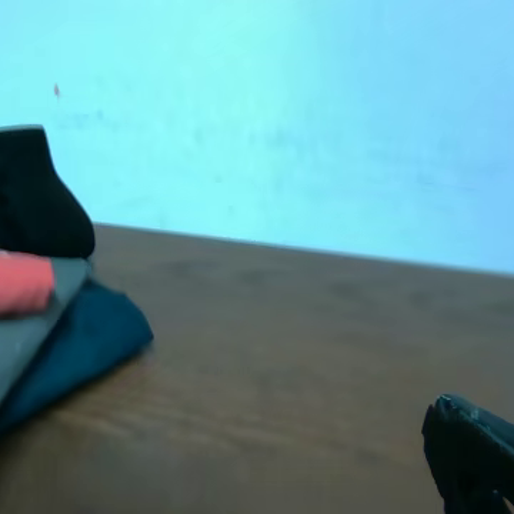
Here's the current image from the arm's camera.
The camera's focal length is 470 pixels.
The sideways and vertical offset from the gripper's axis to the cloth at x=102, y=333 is 0.08 m left and 0.13 m down.
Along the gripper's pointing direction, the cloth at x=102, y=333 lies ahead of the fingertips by 0.21 m.
